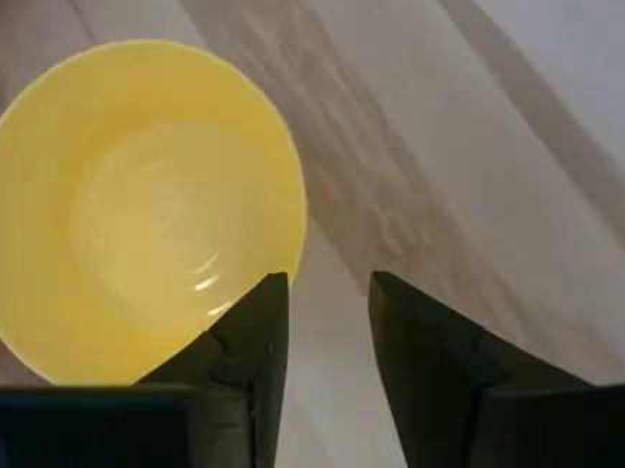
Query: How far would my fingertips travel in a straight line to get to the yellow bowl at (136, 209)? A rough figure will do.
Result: Something like 10 cm.
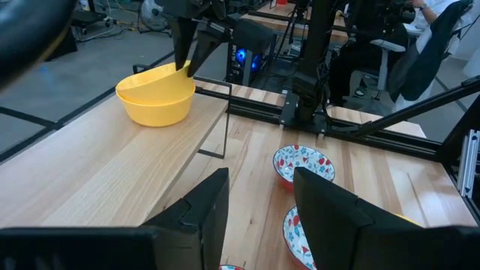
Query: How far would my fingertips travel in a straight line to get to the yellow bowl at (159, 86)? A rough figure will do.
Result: Something like 28 cm.
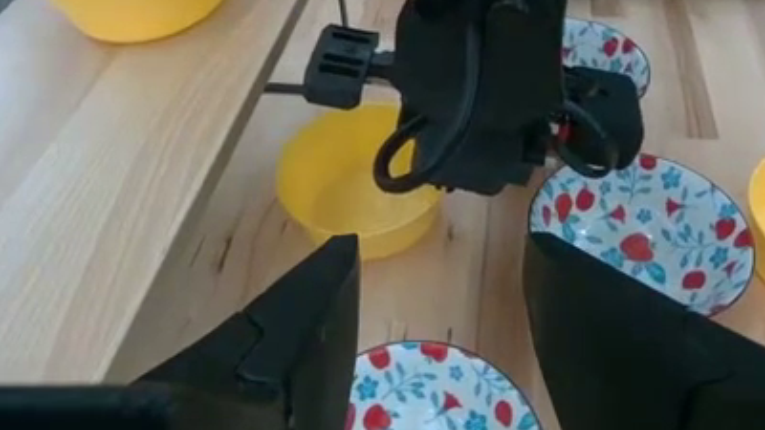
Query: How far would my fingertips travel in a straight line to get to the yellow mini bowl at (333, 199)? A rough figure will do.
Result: Something like 35 cm.
